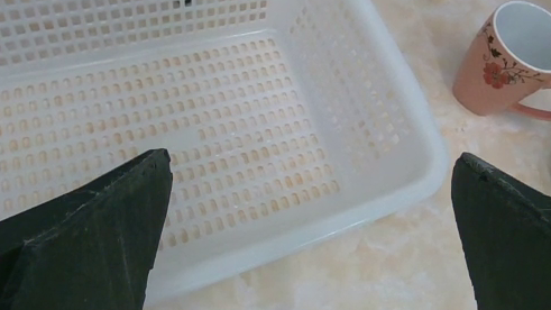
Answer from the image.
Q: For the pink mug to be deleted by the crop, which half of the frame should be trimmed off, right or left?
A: right
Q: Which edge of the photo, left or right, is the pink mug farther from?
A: left
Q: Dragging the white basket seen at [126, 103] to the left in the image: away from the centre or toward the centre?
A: away from the centre
